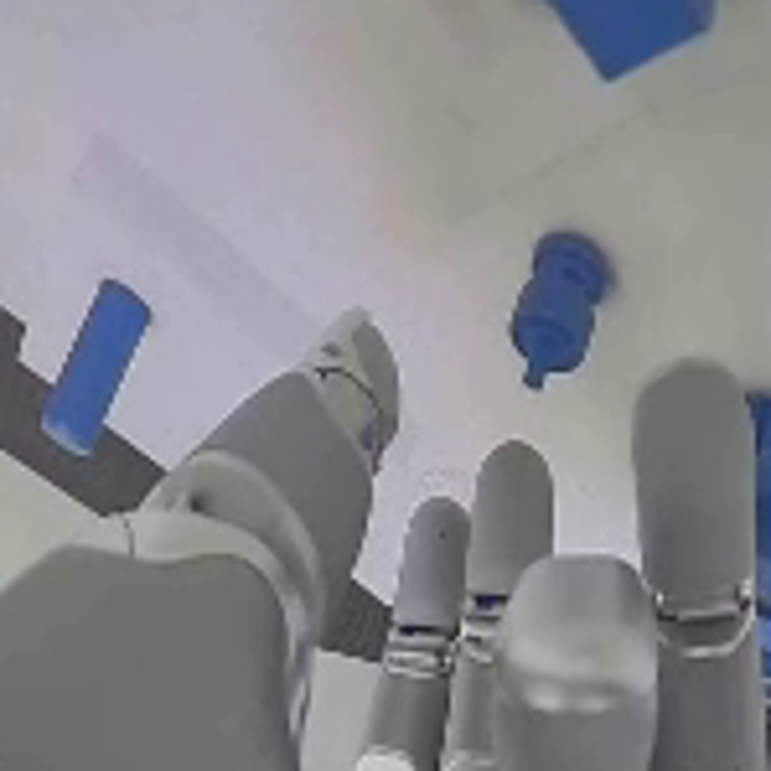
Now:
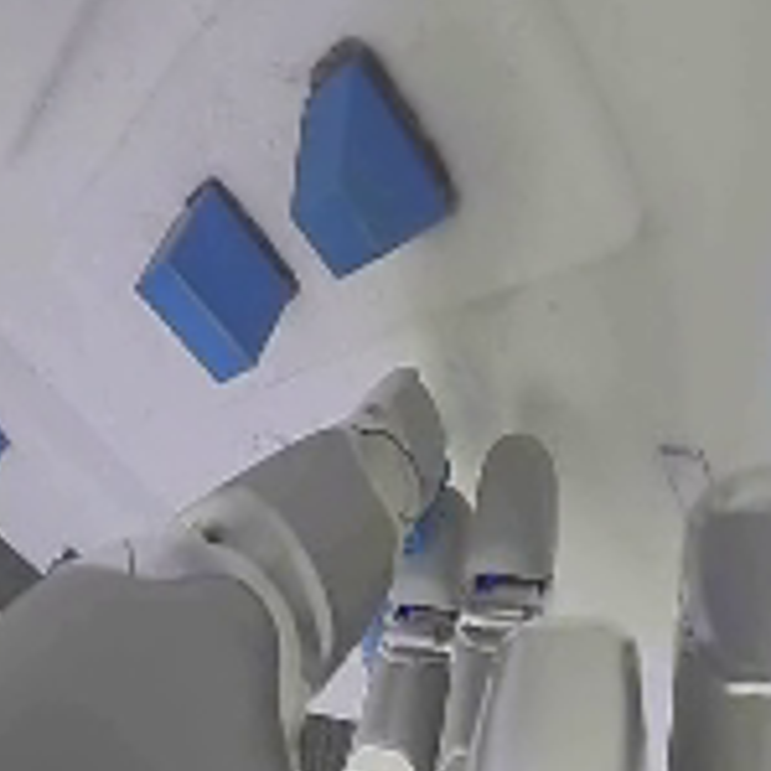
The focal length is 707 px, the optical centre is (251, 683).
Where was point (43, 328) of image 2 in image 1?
[204, 124]
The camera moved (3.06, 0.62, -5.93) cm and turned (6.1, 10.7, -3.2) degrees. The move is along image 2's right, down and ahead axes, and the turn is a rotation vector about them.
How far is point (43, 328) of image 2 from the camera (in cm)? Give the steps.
In image 1: (204, 124)
Lens distortion: too large to triangulate
Depth ~ 18.2 cm
